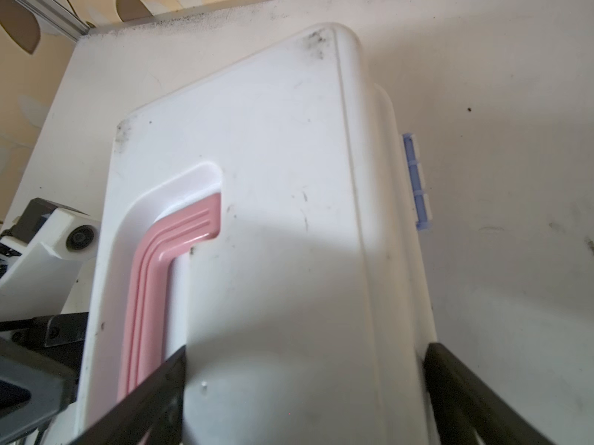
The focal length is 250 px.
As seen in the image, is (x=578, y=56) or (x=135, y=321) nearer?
(x=135, y=321)

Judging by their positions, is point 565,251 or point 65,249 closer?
point 565,251

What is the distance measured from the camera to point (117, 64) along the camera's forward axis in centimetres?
43.6

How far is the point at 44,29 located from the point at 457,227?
2.725 feet

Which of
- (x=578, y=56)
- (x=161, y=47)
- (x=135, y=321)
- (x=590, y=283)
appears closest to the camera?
(x=135, y=321)

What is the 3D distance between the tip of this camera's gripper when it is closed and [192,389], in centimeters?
4.1

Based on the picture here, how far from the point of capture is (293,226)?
0.084 metres

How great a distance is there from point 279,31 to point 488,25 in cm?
20.9

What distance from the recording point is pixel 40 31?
0.539 meters

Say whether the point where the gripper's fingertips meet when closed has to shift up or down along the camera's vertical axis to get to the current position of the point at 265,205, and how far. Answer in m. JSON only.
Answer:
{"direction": "up", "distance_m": 0.054}

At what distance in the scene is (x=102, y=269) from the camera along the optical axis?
11.9 centimetres

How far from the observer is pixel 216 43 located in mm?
332

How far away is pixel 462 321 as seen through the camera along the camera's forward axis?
161mm

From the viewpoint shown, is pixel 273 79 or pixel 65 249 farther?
pixel 65 249

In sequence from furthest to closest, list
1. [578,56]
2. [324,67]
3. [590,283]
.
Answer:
[578,56] > [590,283] > [324,67]

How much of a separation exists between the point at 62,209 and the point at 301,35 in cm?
21.4

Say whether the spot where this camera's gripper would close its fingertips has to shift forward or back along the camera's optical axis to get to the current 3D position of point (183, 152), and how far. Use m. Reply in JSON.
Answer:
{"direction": "forward", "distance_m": 0.018}

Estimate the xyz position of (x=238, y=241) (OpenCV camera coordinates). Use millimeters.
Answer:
(-21, 6, 92)

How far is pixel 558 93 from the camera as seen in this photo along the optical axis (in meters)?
0.161

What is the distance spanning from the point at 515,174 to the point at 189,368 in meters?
0.217

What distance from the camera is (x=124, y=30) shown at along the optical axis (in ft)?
1.478

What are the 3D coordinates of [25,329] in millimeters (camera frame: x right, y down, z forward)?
(-192, 71, 189)

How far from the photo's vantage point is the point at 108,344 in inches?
4.36

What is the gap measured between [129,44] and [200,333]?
0.531 meters

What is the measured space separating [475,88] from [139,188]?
238 millimetres

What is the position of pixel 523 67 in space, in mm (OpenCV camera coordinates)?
(168, -108, 173)

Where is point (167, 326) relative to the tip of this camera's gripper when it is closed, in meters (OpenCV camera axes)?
(-0.060, -0.007, 0.016)
